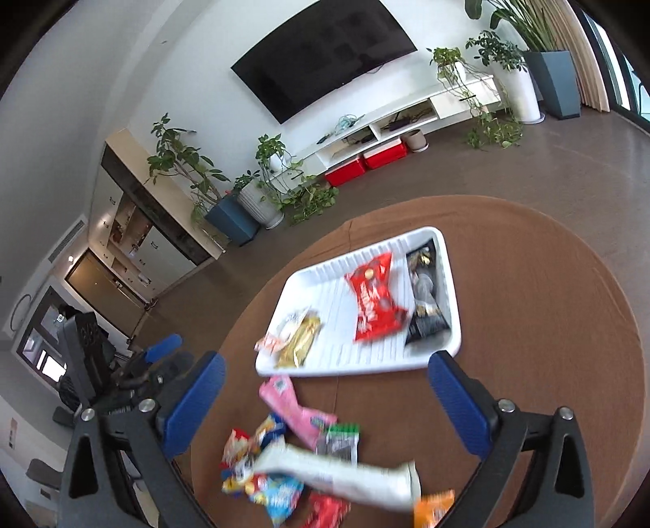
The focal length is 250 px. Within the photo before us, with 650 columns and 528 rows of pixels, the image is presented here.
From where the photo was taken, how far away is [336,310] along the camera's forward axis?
1.250 feet

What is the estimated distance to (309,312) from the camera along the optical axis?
0.397 metres

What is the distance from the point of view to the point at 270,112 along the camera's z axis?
1840 mm

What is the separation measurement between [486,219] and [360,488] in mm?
378

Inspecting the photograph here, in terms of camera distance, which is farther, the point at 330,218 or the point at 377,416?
the point at 330,218

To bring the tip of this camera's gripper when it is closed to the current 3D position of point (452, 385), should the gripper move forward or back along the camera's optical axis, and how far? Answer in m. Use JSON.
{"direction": "back", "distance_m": 0.050}

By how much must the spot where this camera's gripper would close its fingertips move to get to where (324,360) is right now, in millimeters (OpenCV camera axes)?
(-4, 68, 194)

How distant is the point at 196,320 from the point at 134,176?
2.009m

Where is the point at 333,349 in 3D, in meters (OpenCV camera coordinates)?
(0.010, 0.091, 0.332)

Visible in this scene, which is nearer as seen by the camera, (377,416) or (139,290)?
(377,416)

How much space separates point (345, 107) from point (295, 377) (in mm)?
2183

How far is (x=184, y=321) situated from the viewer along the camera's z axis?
2.430 meters

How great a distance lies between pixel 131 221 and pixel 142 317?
83.16 inches

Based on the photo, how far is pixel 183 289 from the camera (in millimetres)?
3250

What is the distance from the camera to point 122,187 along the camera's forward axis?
2.343m

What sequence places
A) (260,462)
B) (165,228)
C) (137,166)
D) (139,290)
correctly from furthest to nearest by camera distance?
(139,290)
(165,228)
(137,166)
(260,462)

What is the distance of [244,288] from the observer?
6.505ft

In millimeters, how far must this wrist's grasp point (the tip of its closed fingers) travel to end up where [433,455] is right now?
163

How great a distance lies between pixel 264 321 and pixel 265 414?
8.32 inches

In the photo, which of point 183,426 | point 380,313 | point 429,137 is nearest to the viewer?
point 183,426

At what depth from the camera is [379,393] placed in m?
0.254

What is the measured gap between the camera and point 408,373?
0.250m

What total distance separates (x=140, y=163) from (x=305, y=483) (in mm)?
3465

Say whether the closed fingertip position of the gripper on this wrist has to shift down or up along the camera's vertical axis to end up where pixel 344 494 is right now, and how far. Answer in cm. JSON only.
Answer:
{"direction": "down", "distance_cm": 15.5}

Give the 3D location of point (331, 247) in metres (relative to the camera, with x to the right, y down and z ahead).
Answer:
(0.012, -0.074, 0.525)

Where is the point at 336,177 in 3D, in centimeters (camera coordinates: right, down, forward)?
(8.8, -93.4, 208.1)

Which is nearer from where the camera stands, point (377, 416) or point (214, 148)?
point (377, 416)
